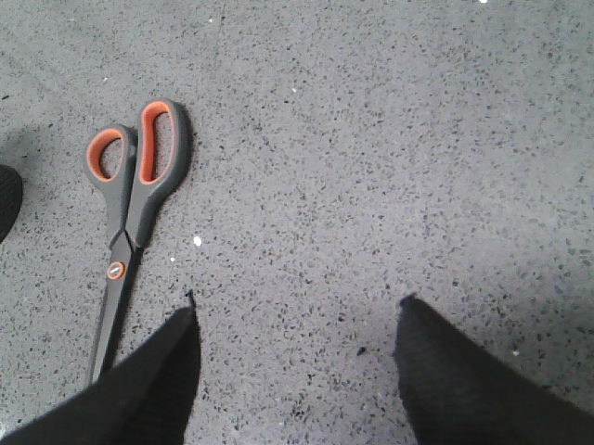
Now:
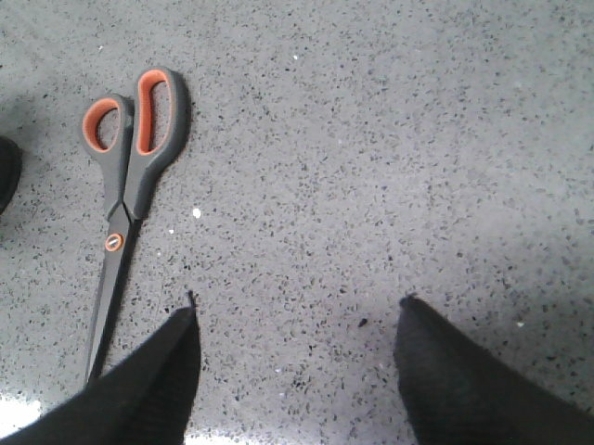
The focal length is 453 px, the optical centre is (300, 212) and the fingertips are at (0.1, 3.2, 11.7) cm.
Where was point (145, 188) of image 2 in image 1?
[147, 216]
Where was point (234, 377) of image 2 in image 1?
[233, 406]
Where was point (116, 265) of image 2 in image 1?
[117, 293]
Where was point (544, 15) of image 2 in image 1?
[532, 51]
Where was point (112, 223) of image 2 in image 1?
[114, 251]
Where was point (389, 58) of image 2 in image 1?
[384, 92]
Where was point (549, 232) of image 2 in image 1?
[542, 261]
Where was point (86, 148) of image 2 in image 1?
[90, 177]
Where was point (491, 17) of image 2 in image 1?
[482, 52]
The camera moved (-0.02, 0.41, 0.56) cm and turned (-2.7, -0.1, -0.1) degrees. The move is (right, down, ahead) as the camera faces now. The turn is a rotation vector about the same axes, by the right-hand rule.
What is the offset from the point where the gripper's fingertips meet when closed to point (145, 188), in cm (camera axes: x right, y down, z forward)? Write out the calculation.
Same point in image 1: (147, 216)
Lens distortion: small
Without the rotation = (147, 216) rotated by (2.7, 0.1, 0.1) degrees = (148, 194)
Disparity in y = 194 - 188 = 6 px, too small to triangulate
Depth by eye ≈ 27.4 cm
Right of the camera = (x - centre x) * depth / focal length = (145 - 300) * 27.4 / 453 = -9.4 cm
Down from the camera = (y - centre y) * depth / focal length = (188 - 212) * 27.4 / 453 = -1.5 cm
From the fingertips = (right, down, depth) - fingertips = (-9.4, -1.5, 27.4) - (0.1, 3.2, 11.7) = (-9.5, -4.7, 15.7) cm
Would the fingertips close on that exact spot? no
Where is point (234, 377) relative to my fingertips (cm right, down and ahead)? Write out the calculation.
Same point in image 1: (233, 406)
Lens distortion: small
Without the rotation = (233, 406) rotated by (2.7, 0.1, 0.1) degrees = (235, 381)
Disparity in y = 381 - 377 = 4 px, too small to triangulate
Depth by eye ≈ 22.1 cm
Right of the camera = (x - centre x) * depth / focal length = (234 - 300) * 22.1 / 453 = -3.2 cm
Down from the camera = (y - centre y) * depth / focal length = (377 - 212) * 22.1 / 453 = 8.0 cm
From the fingertips = (right, down, depth) - fingertips = (-3.2, 8.0, 22.1) - (0.1, 3.2, 11.7) = (-3.3, 4.8, 10.4) cm
Would the fingertips close on that exact spot? no
